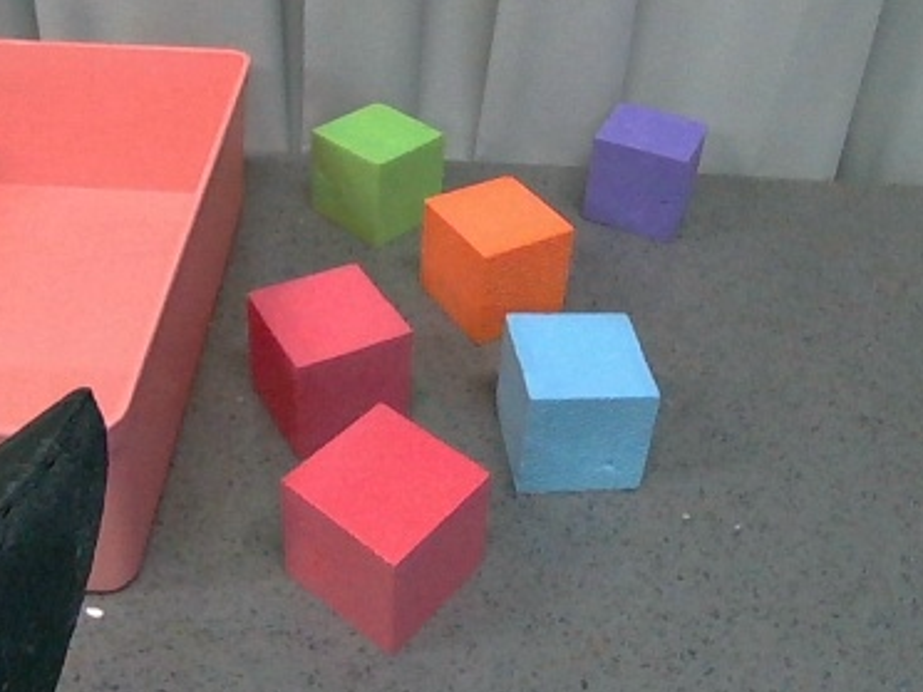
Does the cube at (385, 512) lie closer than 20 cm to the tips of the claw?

nope

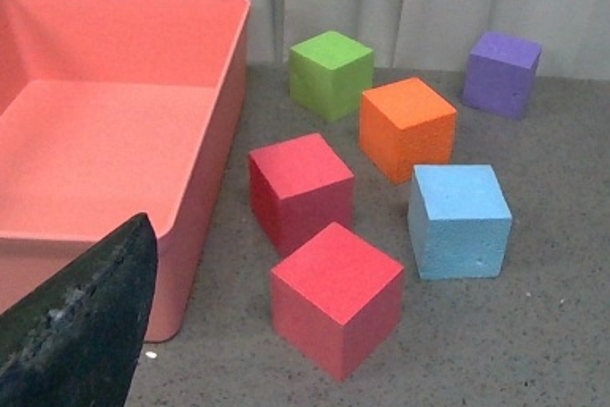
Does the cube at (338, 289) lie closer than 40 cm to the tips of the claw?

yep

